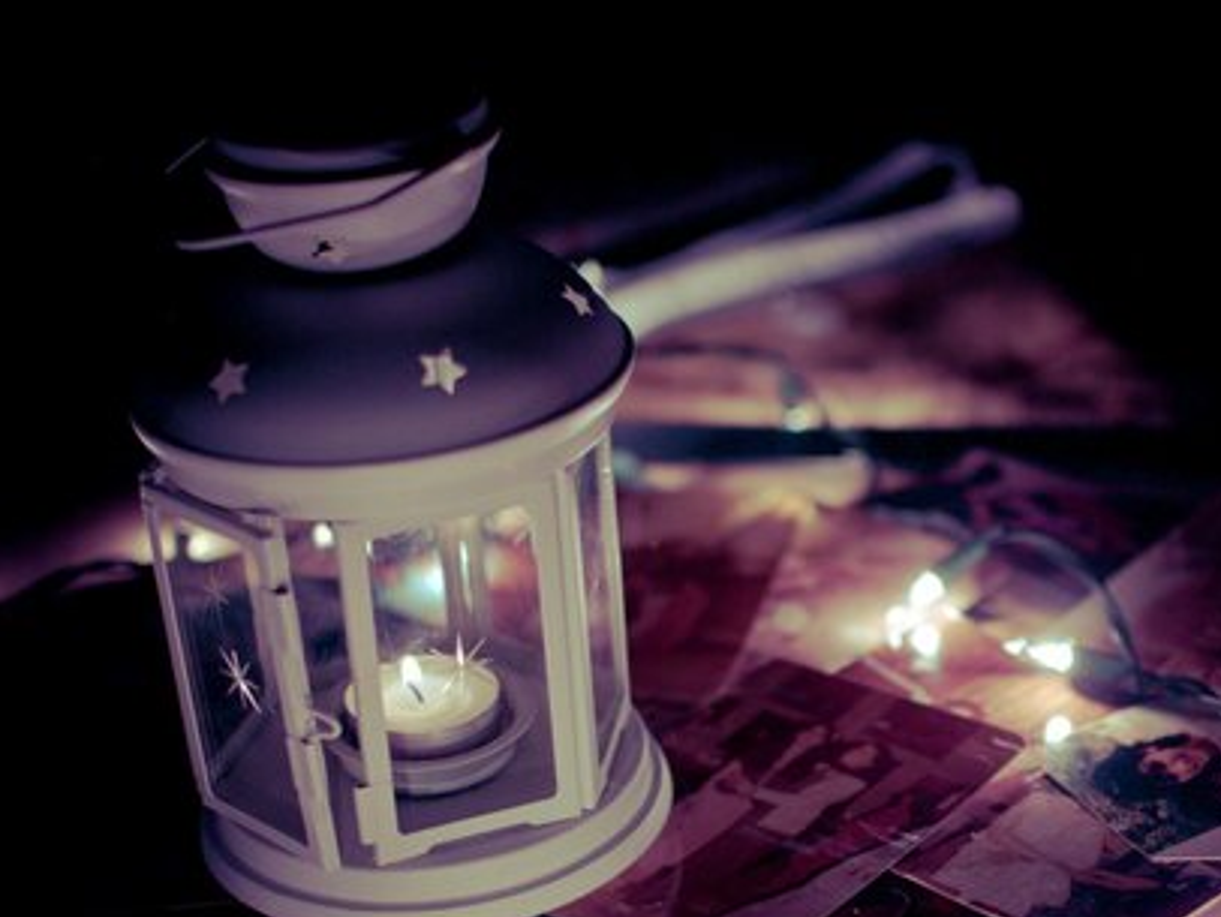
### Please, the length of the lit candle seen at x=434, y=705?
[a] 20 mm [b] 39 mm [c] 11 mm [d] 73 mm
b

### How long does the curved lantern top measure from end to end?
[a] 68 mm [b] 109 mm [c] 42 mm
b

